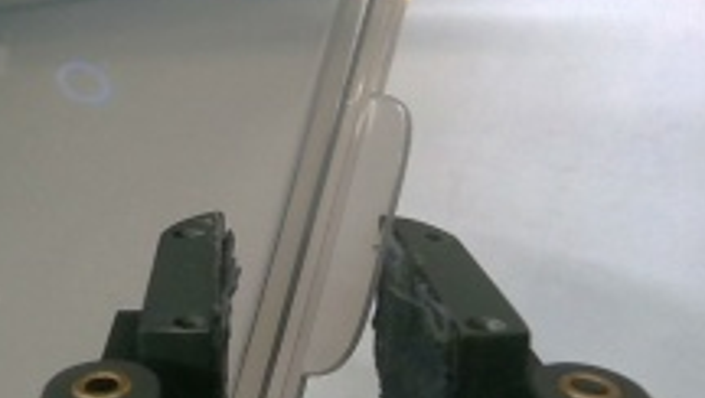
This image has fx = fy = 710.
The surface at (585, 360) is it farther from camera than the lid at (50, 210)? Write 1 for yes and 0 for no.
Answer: 0
